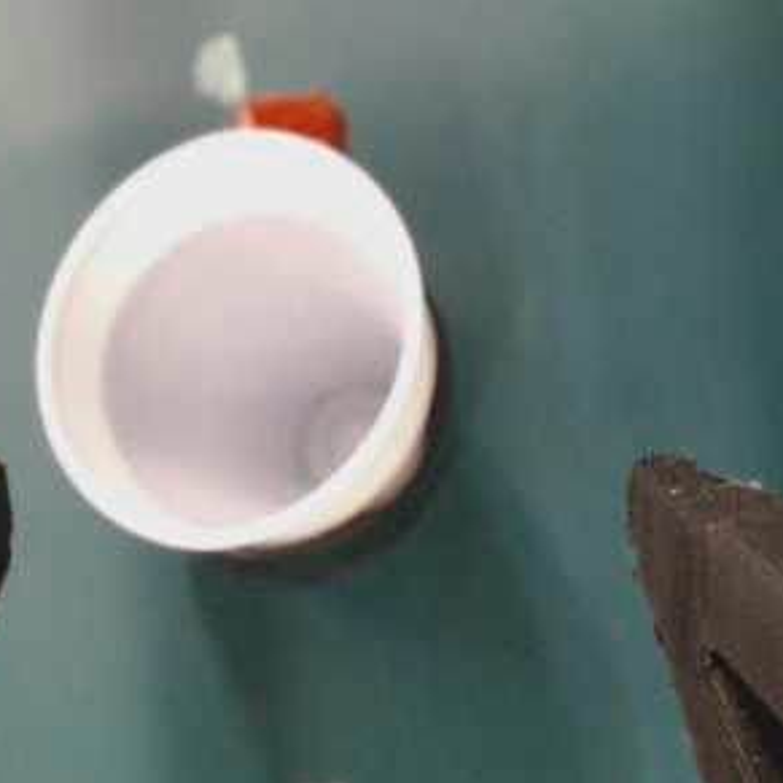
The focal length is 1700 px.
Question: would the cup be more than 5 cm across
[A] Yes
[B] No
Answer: [A]

